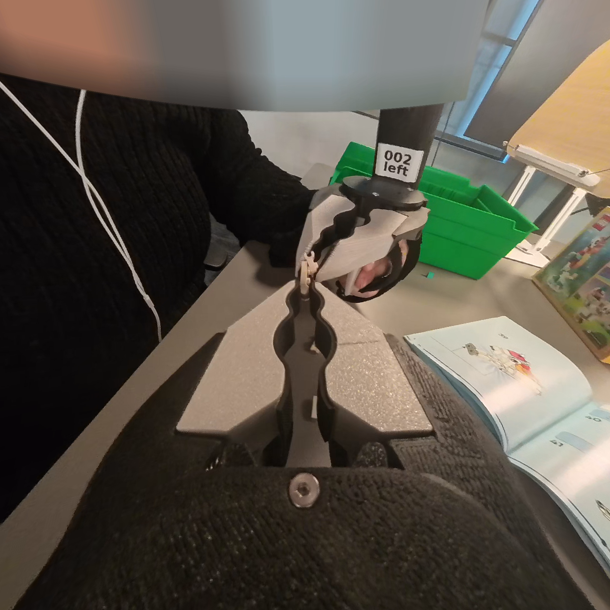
The camera depth at the spot at pixel (x=223, y=393) is 7.4 centimetres.
From the viewpoint of this photo, the spot at pixel (x=559, y=409) is 24.7 centimetres away.
Seen from the camera, the spot at pixel (x=559, y=235) lies at a depth of 216.5 centimetres.
Along the optical axis, the spot at pixel (x=173, y=290) is offset behind the spot at pixel (x=311, y=536) by 20.8 centimetres.
The camera sees the spot at pixel (x=159, y=301) at a depth of 23.5 centimetres.
Going straight from the spot at pixel (x=559, y=235) to the spot at pixel (x=338, y=389) covers 302.2 centimetres.
